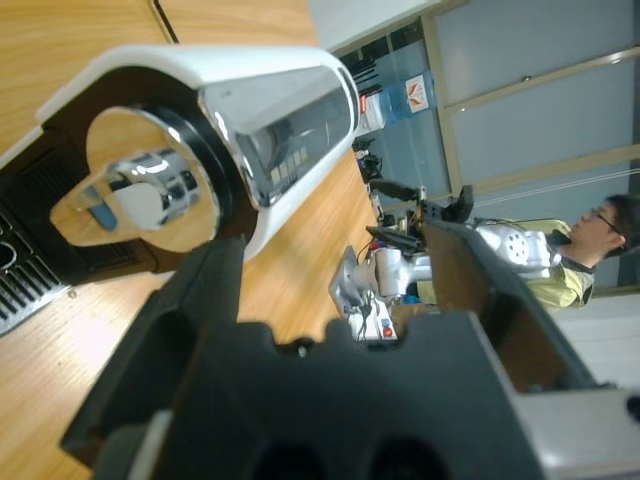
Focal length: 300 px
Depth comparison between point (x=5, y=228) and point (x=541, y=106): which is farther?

Point (x=541, y=106).

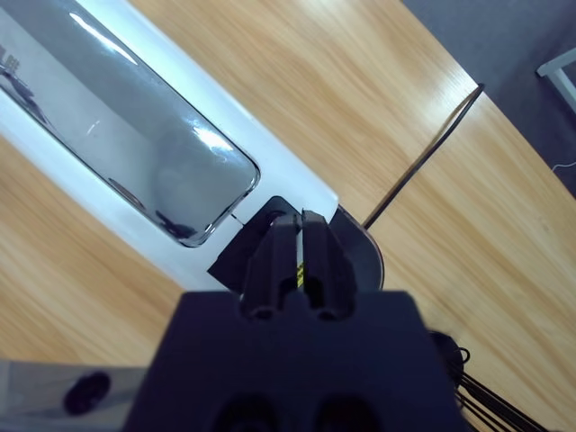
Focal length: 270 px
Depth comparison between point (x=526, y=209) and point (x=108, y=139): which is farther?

Point (x=526, y=209).

